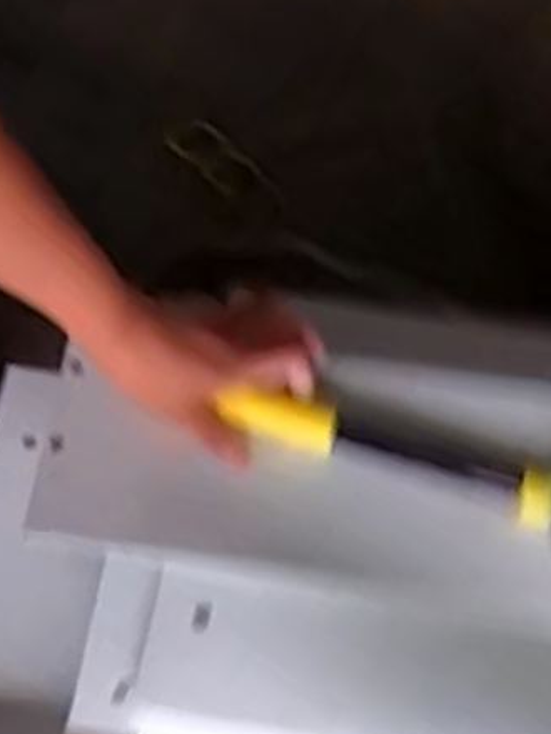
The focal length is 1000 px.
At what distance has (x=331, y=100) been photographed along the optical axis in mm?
1761

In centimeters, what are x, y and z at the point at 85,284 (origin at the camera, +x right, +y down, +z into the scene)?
(-10.5, -4.4, 57.0)

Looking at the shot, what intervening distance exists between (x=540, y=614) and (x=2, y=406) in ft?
1.520

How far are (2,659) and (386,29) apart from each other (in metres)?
1.335

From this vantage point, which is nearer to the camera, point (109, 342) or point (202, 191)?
point (109, 342)

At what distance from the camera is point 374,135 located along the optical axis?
1711 mm

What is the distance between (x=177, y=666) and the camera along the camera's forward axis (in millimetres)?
623

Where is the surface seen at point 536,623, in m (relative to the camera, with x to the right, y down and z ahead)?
(0.159, 0.156, 0.595)

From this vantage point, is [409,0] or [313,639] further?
[409,0]

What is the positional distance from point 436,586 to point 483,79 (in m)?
1.229

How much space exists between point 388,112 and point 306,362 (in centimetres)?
116.6

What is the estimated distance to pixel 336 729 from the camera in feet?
1.981

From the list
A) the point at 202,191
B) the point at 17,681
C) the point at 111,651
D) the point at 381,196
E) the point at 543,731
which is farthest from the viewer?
the point at 381,196

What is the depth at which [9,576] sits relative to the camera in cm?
76.5

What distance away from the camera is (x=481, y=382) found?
2.148 feet

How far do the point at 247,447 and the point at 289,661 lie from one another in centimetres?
13.9

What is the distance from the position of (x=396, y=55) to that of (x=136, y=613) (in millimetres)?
1321

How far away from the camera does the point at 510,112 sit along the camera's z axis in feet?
5.382

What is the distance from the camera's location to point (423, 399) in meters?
0.655

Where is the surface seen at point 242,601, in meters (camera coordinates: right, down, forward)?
(-0.021, 0.150, 0.629)

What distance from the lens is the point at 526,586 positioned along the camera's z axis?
23.57 inches

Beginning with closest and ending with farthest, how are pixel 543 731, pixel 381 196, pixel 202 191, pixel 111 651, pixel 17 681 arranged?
1. pixel 543 731
2. pixel 111 651
3. pixel 17 681
4. pixel 202 191
5. pixel 381 196
